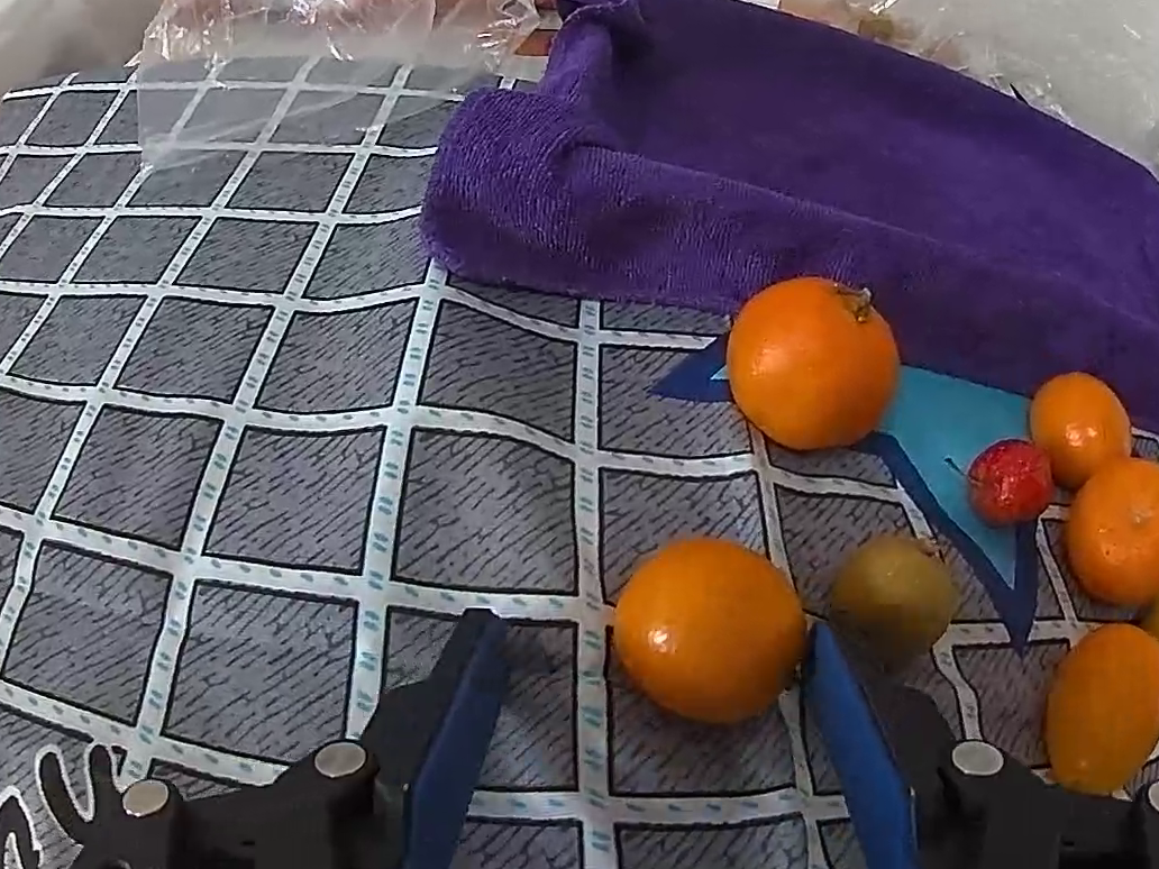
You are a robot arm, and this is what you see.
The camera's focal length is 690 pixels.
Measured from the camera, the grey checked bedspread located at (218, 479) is 128 millimeters away.
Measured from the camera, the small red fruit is 159 millimeters away.
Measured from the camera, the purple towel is 249 millimeters away.
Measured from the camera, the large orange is 109 millimeters away.
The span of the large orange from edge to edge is 33 millimeters.
